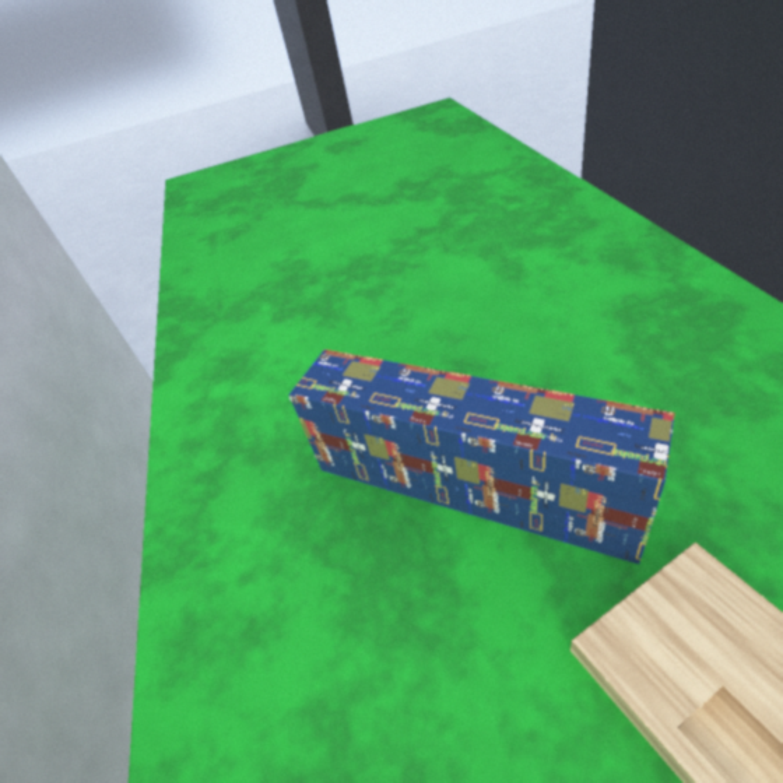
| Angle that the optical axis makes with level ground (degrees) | 43 |
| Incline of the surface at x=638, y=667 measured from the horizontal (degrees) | 0 |
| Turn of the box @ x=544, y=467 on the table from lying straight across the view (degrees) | 25 |
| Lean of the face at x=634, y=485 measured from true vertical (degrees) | 0 |
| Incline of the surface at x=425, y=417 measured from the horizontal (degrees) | 2 |
